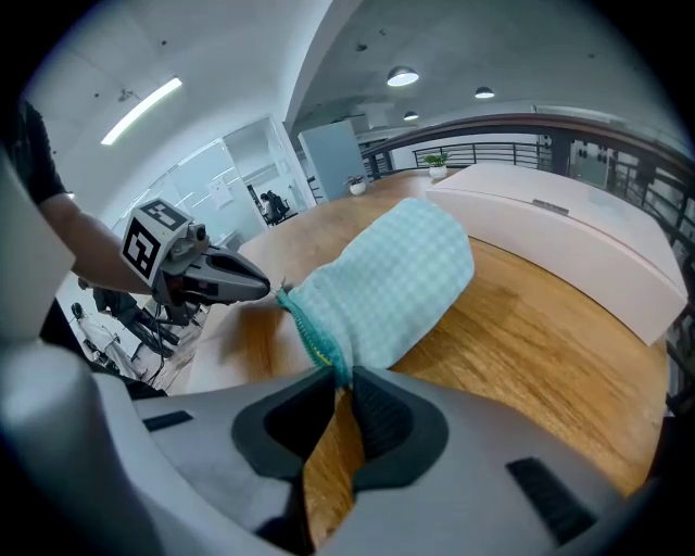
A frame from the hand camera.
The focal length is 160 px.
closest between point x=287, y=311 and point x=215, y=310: point x=287, y=311
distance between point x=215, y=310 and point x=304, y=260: 20.9 cm
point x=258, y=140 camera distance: 312.9 cm
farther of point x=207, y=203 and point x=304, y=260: point x=207, y=203
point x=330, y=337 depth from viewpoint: 12.8 cm
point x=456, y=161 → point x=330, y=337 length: 756.8 cm
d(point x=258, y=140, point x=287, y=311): 525.5 cm
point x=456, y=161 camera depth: 457.7 cm
